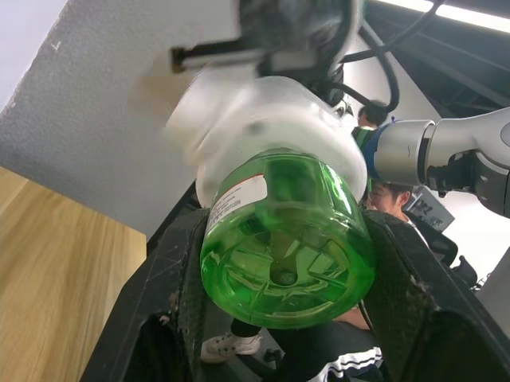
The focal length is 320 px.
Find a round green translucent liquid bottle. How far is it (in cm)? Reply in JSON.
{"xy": [288, 259], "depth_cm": 7.6}
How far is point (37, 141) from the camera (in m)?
0.583
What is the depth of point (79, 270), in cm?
36.8
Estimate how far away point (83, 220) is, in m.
0.454
